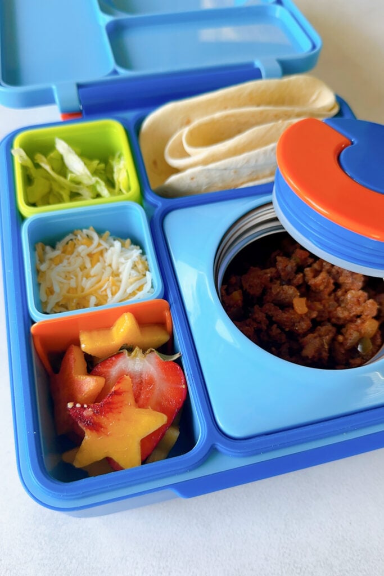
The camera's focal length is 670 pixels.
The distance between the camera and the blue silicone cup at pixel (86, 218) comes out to 0.33 m.
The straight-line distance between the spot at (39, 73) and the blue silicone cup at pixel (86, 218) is 0.10 m.
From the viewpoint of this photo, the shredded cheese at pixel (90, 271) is 0.32 m away.
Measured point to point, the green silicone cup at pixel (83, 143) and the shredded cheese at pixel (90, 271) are 0.08 m apart.
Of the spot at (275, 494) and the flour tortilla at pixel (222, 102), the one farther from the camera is the flour tortilla at pixel (222, 102).
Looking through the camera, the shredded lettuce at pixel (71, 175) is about 0.35 m away.
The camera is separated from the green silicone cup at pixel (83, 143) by 0.36 m.
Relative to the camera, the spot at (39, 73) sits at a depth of 0.37 m.
